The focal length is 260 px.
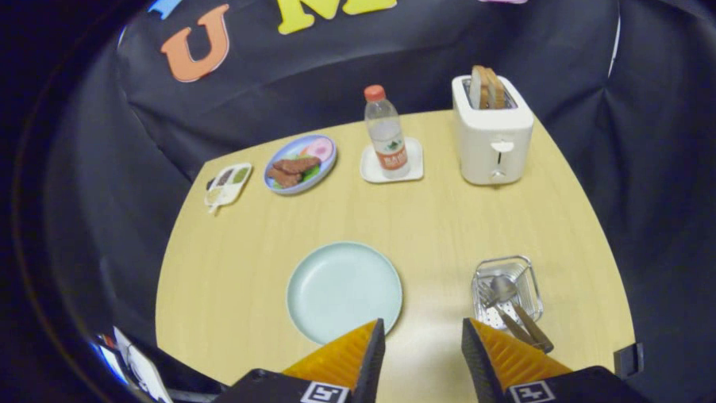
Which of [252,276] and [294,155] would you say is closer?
[252,276]

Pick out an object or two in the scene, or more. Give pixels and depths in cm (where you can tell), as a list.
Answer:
- wire cutlery holder (506,290)
- table (433,224): 45.0 cm
- white toaster (493,131): 35.0 cm
- water bottle (386,133)
- pale green plate (343,291): 41.8 cm
- small white sauce dish (228,184): 71.1 cm

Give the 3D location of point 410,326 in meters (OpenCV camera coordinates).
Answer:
(0.071, 0.222, 0.347)

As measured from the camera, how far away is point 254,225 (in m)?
0.593

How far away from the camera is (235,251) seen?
558 millimetres

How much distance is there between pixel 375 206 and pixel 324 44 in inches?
22.71

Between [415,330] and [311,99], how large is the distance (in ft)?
2.597

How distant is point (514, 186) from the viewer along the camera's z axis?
17.52 inches

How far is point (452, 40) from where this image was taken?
1.835 feet

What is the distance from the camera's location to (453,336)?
31.4 centimetres

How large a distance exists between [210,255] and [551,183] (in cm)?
83.5

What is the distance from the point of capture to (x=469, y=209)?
0.446 m

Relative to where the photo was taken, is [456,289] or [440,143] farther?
[440,143]

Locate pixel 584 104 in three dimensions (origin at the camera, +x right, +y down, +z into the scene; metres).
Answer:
(0.788, -0.446, 0.592)

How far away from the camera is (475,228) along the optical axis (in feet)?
1.374

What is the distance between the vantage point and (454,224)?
0.437 m

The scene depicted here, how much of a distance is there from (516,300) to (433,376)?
0.620 ft

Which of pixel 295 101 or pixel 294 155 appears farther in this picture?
pixel 295 101
